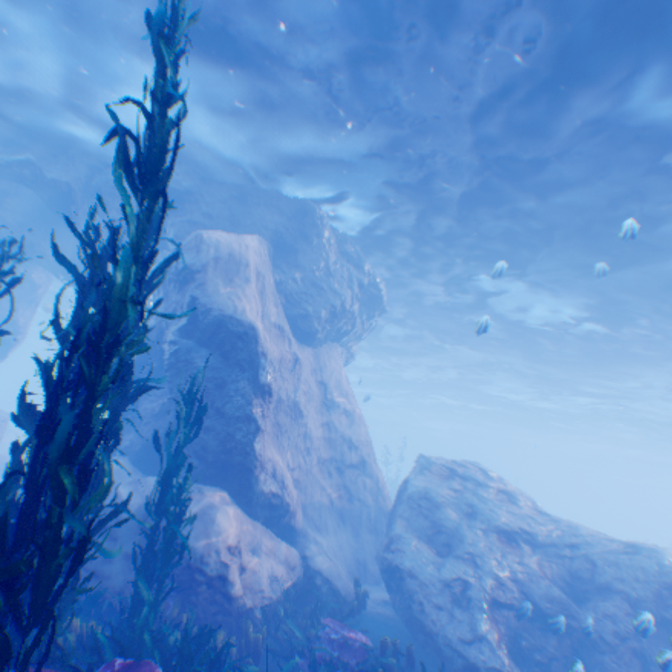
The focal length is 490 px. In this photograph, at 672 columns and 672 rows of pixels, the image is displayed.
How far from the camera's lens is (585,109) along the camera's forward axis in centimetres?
1128

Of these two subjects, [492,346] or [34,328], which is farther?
[34,328]

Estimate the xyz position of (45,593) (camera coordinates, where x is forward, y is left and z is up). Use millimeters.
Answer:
(3543, 2363, -2089)

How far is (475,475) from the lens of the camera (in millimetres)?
15046

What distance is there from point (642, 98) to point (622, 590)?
407 inches

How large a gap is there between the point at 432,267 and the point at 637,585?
12.4 m

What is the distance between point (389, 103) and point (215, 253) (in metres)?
5.40

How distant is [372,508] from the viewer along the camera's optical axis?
15145mm

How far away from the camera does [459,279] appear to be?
811 inches

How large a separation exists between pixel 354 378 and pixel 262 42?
38618mm

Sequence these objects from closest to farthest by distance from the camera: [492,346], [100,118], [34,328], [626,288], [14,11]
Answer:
[14,11]
[100,118]
[626,288]
[492,346]
[34,328]

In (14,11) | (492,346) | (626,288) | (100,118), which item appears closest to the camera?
(14,11)

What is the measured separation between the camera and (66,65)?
12.5 meters

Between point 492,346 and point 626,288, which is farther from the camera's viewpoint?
point 492,346

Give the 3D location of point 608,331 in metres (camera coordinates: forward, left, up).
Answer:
(22.93, -11.69, 0.02)

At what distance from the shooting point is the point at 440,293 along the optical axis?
2243 centimetres

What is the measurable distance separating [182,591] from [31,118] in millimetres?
14850

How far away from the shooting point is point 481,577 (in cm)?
1100

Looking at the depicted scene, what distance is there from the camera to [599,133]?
1186 centimetres

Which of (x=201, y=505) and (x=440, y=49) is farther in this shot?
(x=440, y=49)

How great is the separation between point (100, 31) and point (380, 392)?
4454 cm

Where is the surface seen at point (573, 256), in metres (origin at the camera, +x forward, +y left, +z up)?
(17.19, -7.54, 2.44)

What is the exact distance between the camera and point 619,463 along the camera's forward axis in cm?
6707
